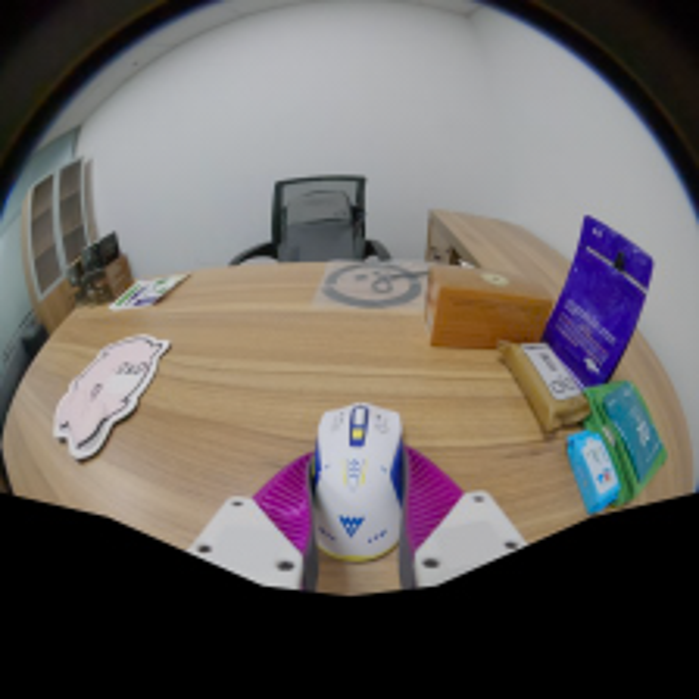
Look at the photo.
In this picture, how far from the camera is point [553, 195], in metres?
0.712 m from the camera.
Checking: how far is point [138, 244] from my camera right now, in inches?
The camera is 62.2 in from point [138, 244].
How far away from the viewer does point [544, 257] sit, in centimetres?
I'd say 63.4 cm.
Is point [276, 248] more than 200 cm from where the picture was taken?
No
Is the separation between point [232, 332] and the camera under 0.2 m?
No
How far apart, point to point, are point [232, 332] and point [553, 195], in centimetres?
Best guess: 120.2 cm.
